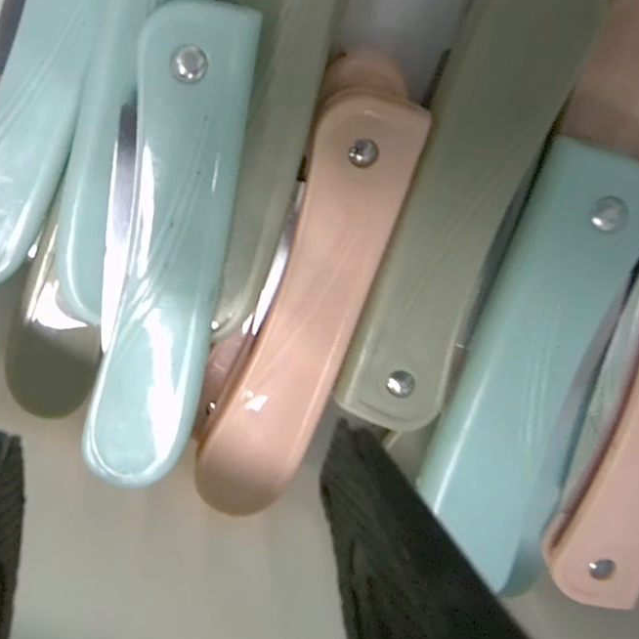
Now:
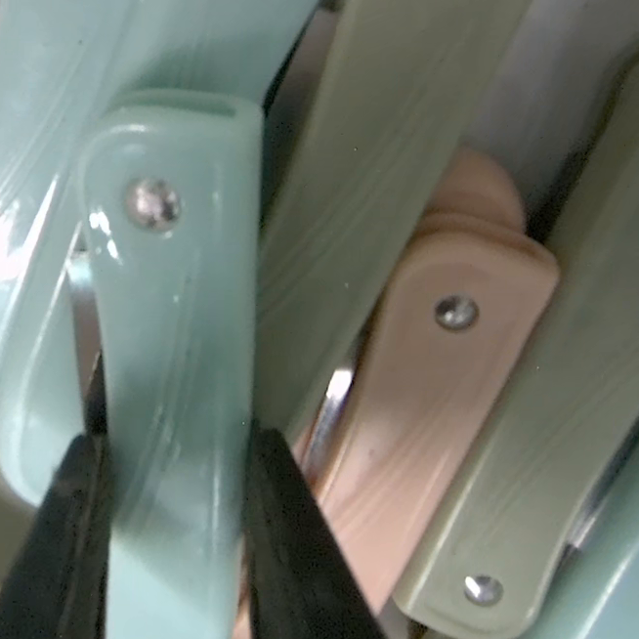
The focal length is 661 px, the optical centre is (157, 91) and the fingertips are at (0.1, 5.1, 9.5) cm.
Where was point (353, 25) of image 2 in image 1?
out of view
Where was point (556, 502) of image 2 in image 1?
[445, 306]
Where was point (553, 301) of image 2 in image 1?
[429, 141]
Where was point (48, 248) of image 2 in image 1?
[80, 119]
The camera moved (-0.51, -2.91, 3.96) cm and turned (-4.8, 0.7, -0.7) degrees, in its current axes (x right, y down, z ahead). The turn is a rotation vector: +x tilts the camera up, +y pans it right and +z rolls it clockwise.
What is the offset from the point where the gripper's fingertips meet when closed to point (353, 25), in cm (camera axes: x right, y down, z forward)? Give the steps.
Same point in image 1: out of view, so can't triangulate
Depth ≈ 8.2 cm
Right of the camera = (x - centre x) · depth / focal length = (353 - 157) · 8.2 / 661 = 2.4 cm
Down from the camera = (y - centre y) · depth / focal length = (25 - 91) · 8.2 / 661 = -0.8 cm
Offset = (right, down, depth) - fingertips = (2.4, -0.8, 8.2) - (0.1, 5.1, 9.5) = (2.3, -5.9, -1.3) cm
Between the fingers? no
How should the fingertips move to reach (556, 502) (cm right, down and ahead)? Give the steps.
Same point in image 1: (445, 306)
Lens distortion: small
Corrected for the turn = (445, 306) rotated by (4.8, -0.7, 0.7) degrees = (427, 249)
Shift in y = 249 - 502 = -253 px
Pixels from centre = 249 - 91 = 158 px
Depth = (focal length · move down - pixels from centre · move ahead) / shift = (661 · (-2.91) - 158 · 3.96) / (-253) = (-1923.51 - 625.68) / (-253) = -2549.19 / (-253) = 10.1 cm
Right of the camera ≈ 6.1 cm
Down from the camera ≈ 5.9 cm
Offset = (right, down, depth) - fingertips = (6.1, 5.9, 10.1) - (0.1, 5.1, 9.5) = (6.0, 0.8, 0.6) cm
Between the fingers? no
